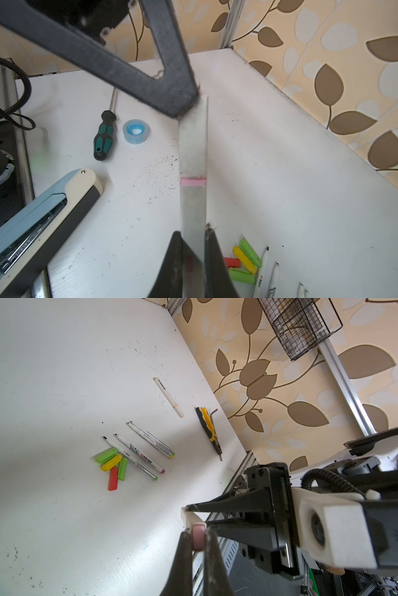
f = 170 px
depth from camera for pixel (x=284, y=84)
Report lengths in centimetres. Answer: 61.8
Depth-wise, which is further back, the screwdriver near (x=104, y=136) or the stapler near (x=32, y=214)? Answer: screwdriver
Compare the depth of pixel (x=75, y=209) and the tape roll near (x=136, y=130). Which is farther? Answer: tape roll near (x=136, y=130)
How far from the camera would you say pixel (x=9, y=270) is in centimetres? Answer: 17.7
I'd like the distance from the camera to pixel (x=100, y=237). Report lengths in centimetres. Answer: 24.7
Which is nearer to us in this shot, pixel (x=232, y=148) or pixel (x=199, y=34)? Answer: pixel (x=232, y=148)
